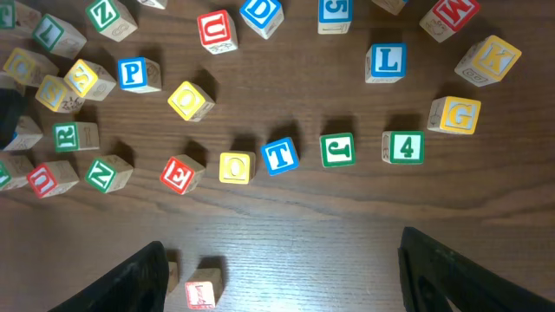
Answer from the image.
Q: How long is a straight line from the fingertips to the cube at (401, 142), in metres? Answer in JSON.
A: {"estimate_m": 0.206}
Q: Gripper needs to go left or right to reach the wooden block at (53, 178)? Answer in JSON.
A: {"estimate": "left"}
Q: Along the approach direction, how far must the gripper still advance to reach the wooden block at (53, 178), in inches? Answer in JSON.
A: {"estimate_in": 7.6}
